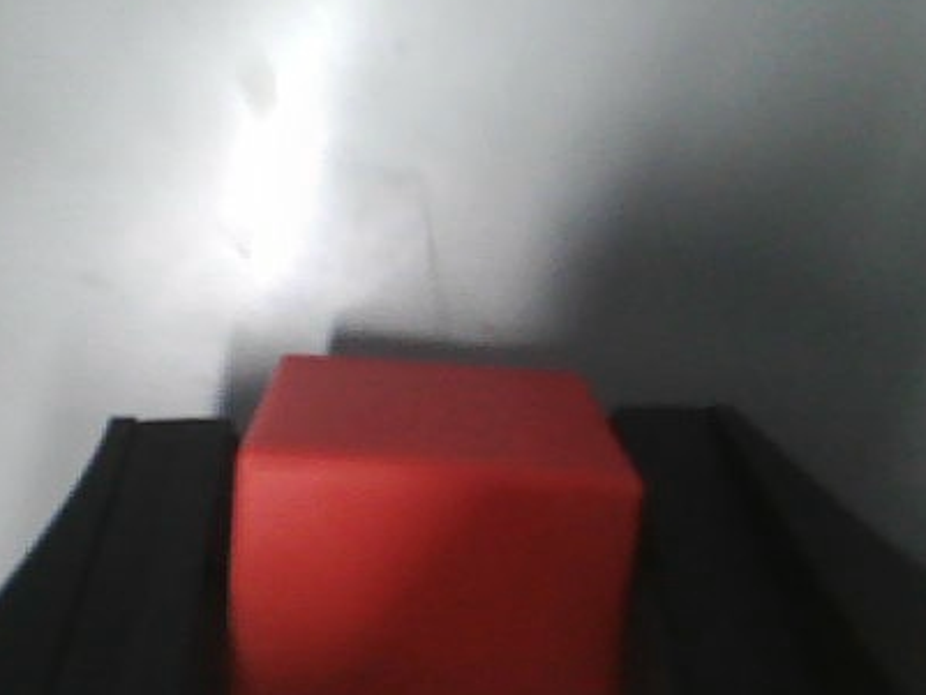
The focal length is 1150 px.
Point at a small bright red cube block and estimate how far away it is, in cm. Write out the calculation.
Location: (432, 539)
Edges: (232, 566), (629, 566)
Size in the image = 629 − 232 = 397 px
Actual size ≈ 3.4 cm
Depth = focal length × actual size ÷ size in the image = 1150 × 3.4 ÷ 397 = 9.8 cm
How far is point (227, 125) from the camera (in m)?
0.15
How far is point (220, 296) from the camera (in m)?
0.15
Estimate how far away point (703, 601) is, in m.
0.09
